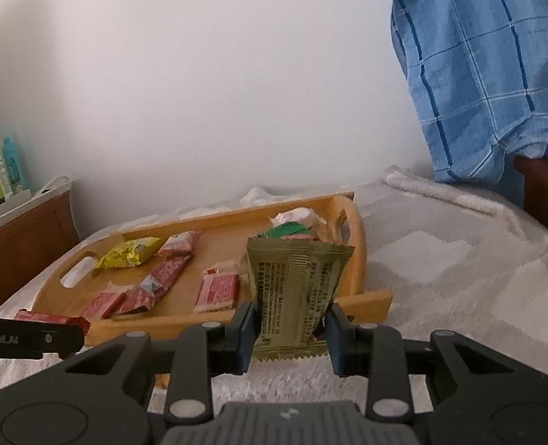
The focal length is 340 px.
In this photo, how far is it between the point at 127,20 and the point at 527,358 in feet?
2.805

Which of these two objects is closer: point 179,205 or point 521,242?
point 521,242

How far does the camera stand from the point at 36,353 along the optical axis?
14.6 centimetres

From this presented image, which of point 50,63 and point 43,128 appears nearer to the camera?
point 50,63

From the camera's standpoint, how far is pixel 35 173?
2.600 ft

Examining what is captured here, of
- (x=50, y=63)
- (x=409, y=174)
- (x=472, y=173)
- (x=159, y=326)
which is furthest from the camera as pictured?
(x=50, y=63)

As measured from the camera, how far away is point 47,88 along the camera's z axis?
0.703 metres

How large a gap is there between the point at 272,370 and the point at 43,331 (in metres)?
0.144

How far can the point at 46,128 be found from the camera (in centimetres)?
74.1

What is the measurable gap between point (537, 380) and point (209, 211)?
0.613 m

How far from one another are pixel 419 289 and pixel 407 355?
0.196 m

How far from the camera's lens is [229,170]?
0.716 meters

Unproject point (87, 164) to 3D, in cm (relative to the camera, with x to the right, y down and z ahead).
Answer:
(-45.8, -14.1, 76.0)

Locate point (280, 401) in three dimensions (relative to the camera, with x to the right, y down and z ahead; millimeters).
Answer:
(3, 110, 194)

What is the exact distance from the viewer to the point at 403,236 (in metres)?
0.362

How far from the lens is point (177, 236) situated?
403 millimetres

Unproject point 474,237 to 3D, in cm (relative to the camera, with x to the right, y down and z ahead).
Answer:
(20.5, 1.5, 31.5)

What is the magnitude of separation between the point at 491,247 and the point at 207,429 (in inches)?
12.76

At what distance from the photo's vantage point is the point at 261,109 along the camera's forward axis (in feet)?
2.175

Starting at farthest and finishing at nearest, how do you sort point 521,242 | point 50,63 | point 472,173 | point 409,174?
point 50,63
point 409,174
point 472,173
point 521,242

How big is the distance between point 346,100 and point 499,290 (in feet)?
1.633

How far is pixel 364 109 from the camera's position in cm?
62.9

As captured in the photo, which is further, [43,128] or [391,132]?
[43,128]
